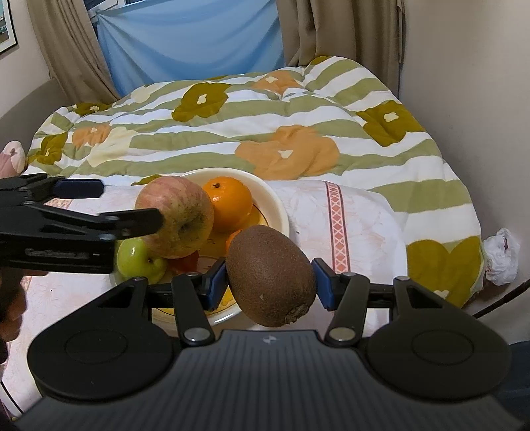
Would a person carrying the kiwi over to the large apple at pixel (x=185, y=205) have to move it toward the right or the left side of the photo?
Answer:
left
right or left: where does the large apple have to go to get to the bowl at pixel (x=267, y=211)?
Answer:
right
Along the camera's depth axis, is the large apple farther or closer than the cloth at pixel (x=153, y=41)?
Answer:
closer
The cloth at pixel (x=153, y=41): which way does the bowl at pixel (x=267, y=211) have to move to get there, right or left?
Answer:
left
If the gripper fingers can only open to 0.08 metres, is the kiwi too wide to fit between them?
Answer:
no
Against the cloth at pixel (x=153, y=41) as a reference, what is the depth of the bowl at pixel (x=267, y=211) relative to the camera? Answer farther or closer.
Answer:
closer
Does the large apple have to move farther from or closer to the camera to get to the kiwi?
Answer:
closer
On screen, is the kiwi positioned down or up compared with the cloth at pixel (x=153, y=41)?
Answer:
down
